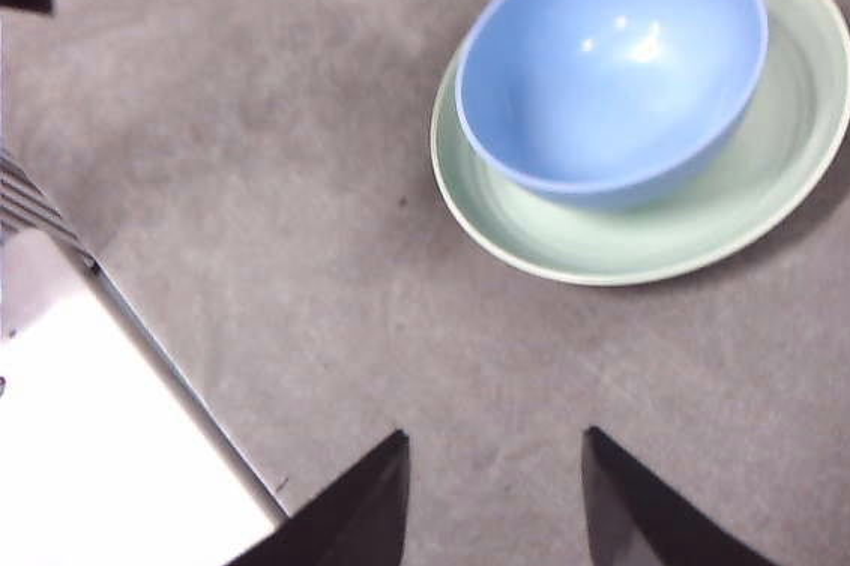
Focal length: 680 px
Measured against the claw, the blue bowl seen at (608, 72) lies right.
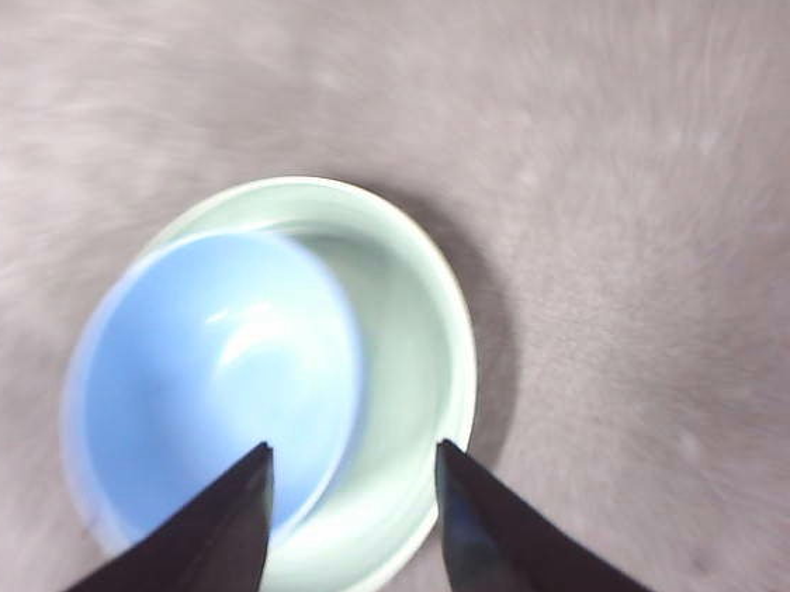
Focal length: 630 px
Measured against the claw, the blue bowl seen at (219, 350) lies left.
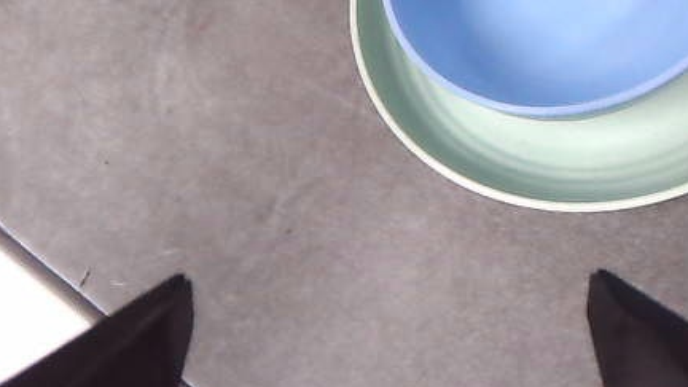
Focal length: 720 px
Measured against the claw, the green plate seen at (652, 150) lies right.
